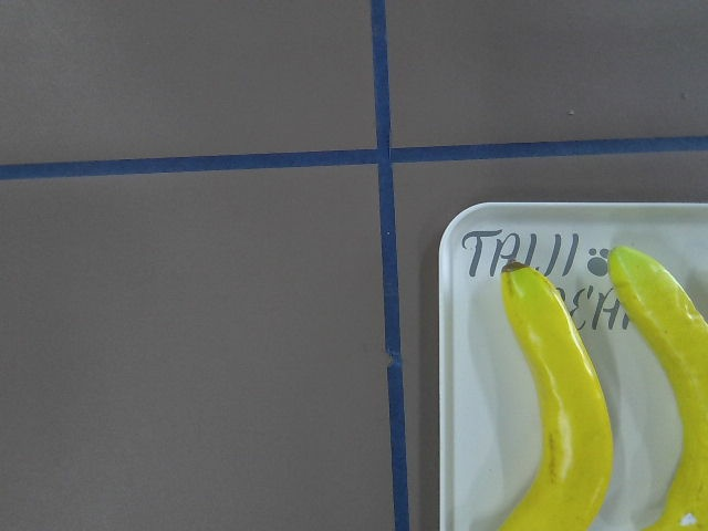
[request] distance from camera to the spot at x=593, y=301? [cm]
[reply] 34.7cm
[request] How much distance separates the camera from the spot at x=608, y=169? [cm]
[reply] 34.8cm
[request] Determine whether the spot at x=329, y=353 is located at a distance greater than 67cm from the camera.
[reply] no
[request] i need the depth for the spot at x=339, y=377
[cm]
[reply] 34.4cm
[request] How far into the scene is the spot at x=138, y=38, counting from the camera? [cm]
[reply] 34.3cm
